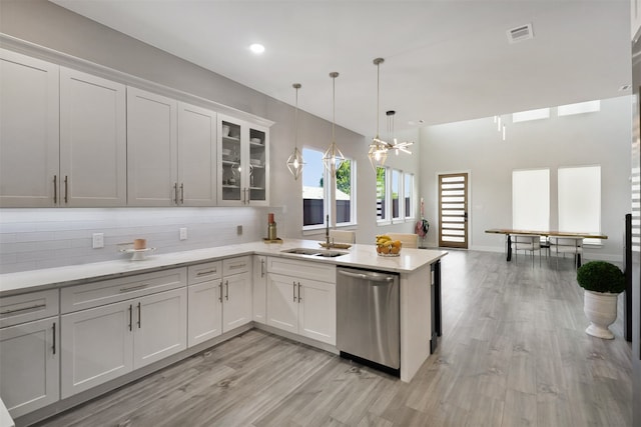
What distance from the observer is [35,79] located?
2.05 m

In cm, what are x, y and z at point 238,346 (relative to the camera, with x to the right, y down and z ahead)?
(-80, 130, 295)

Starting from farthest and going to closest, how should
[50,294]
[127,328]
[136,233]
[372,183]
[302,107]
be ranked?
[372,183] > [302,107] > [136,233] > [127,328] > [50,294]

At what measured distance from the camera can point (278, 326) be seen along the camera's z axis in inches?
121

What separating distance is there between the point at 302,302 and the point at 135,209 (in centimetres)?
179

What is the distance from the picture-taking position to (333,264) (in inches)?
106

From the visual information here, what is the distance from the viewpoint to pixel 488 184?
8703 millimetres

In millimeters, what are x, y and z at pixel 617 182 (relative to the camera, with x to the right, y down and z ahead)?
(6944, -726, 7070)

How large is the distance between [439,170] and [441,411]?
851 centimetres

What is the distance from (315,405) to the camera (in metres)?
2.09

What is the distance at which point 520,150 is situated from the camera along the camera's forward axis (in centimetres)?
823

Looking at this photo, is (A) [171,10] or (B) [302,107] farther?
(B) [302,107]

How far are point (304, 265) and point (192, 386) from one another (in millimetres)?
1303

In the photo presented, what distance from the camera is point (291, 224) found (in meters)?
4.70

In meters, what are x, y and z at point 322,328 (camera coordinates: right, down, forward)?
(0.01, 1.06, 2.78)

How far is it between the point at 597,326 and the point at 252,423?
3.52 m

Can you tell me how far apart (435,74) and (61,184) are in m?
3.87

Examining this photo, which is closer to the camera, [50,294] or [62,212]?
[50,294]

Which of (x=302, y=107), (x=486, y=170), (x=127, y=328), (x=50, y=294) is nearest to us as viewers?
(x=50, y=294)

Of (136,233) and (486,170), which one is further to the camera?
(486,170)

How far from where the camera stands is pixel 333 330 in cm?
271

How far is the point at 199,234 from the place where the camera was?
3.39 metres

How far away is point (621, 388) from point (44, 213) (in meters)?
4.49
